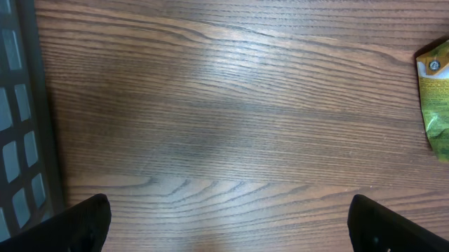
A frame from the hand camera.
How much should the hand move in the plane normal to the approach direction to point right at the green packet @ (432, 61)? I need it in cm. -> 21.2 cm right, 3.0 cm up
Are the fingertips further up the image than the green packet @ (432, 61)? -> no
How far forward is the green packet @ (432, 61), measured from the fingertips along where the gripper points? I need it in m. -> ~0.166 m
